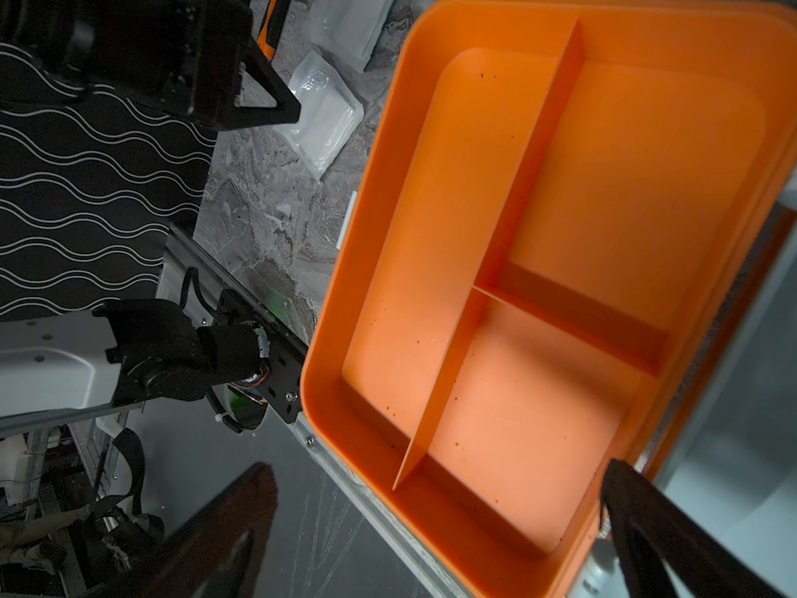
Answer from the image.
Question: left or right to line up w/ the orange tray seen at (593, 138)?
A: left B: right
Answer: B: right

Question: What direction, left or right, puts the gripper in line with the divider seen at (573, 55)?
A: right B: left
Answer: A: right

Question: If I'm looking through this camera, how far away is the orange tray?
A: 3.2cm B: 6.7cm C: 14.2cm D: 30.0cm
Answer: C: 14.2cm

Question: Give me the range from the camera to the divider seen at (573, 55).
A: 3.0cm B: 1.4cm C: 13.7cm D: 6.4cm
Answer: C: 13.7cm

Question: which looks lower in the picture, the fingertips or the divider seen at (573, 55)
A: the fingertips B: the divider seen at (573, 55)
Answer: A: the fingertips

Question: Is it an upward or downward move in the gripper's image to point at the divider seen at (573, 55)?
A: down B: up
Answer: B: up

